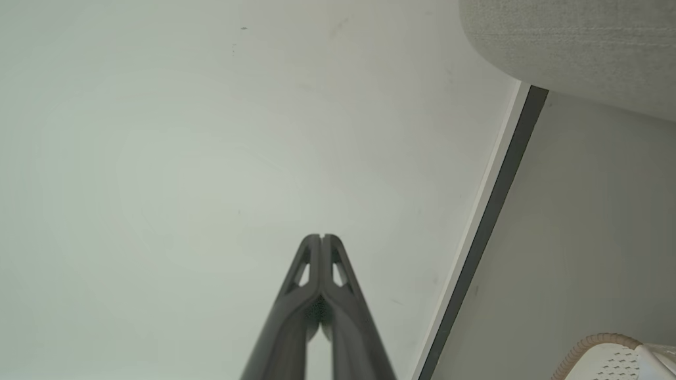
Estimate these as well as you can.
So how far away from us is the spot at (386, 160) in this picture? 698 mm
how far between the spot at (274, 256) and the spot at (131, 325) 452 mm
Which is farther from the spot the photo was taken from, the spot at (492, 222) or the spot at (345, 90)? The spot at (492, 222)
Say the depth of the spot at (274, 256). 770 mm
How long would a straight line from the spot at (492, 222) to the spot at (345, 90) be? 475 mm
which is deeper the spot at (131, 325) or the spot at (664, 319) The spot at (131, 325)
